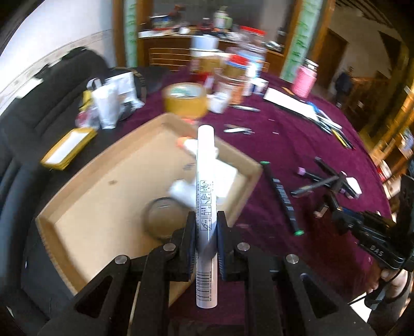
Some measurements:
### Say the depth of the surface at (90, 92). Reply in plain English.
Depth: 72.4 cm.

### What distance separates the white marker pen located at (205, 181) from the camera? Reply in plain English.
The depth is 11.4 cm.

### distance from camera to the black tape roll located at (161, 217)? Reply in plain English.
Depth: 20.2 cm.

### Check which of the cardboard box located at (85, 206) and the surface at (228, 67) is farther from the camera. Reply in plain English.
The surface at (228, 67).

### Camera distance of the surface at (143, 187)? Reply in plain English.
Close to 22.8 cm.

